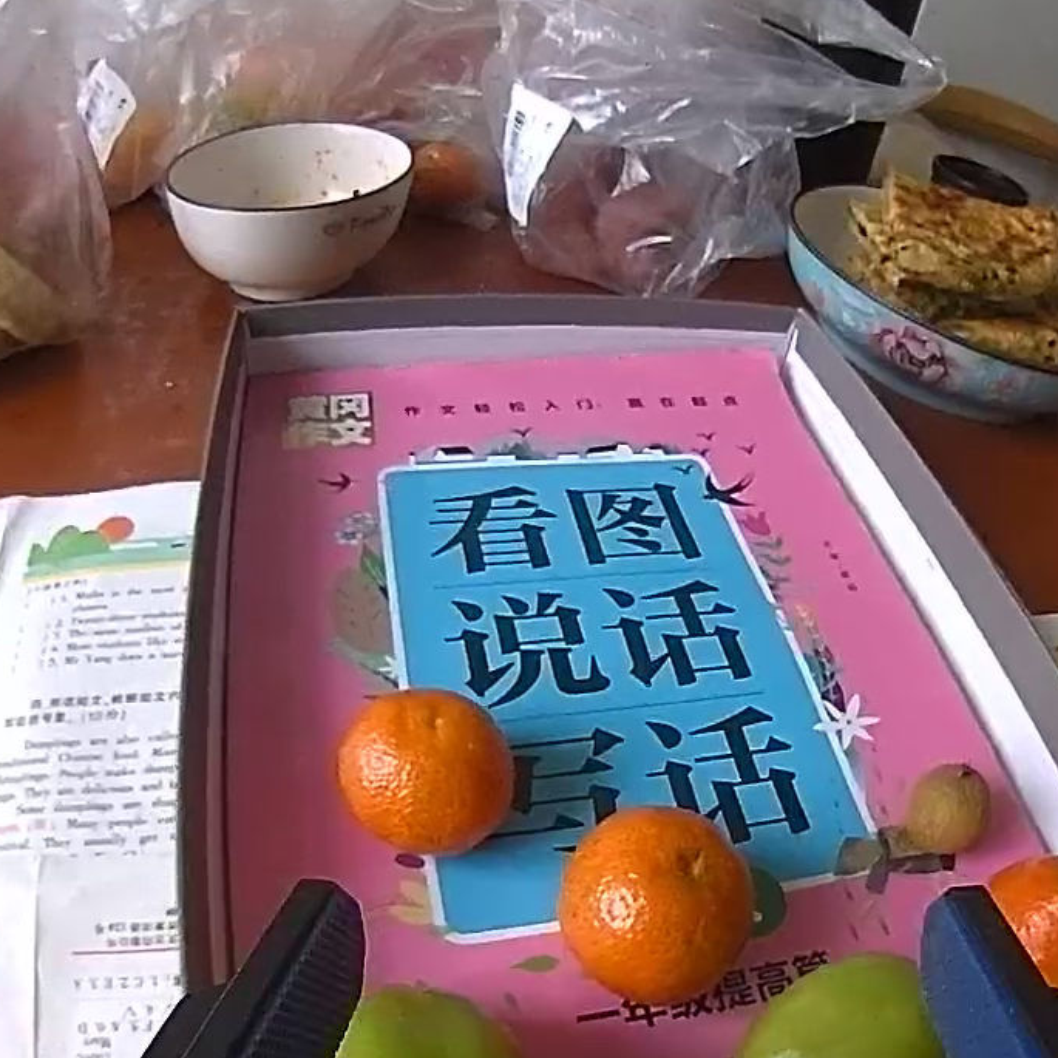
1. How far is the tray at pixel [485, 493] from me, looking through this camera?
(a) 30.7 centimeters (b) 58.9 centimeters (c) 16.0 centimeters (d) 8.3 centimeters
(a)
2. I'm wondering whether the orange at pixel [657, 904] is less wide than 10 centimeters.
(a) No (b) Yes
(b)
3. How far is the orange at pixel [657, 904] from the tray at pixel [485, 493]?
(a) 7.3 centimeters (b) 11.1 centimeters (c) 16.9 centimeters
(c)
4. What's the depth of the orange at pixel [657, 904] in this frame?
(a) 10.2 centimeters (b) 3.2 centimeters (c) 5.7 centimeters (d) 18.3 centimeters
(d)
